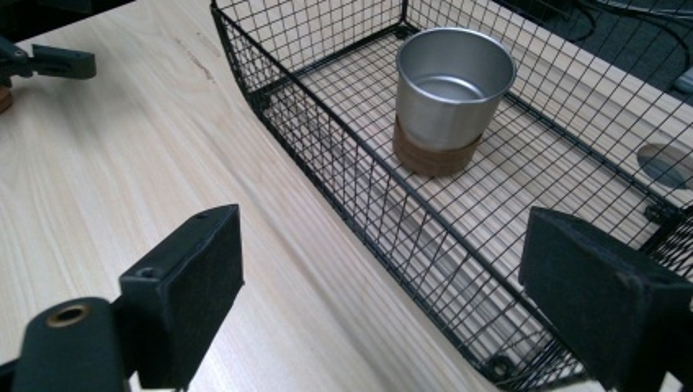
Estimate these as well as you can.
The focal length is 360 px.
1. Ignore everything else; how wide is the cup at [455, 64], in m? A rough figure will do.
0.07 m wide.
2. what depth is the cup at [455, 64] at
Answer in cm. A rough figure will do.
It's 28 cm away.
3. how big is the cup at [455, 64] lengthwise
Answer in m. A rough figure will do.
Roughly 0.11 m.
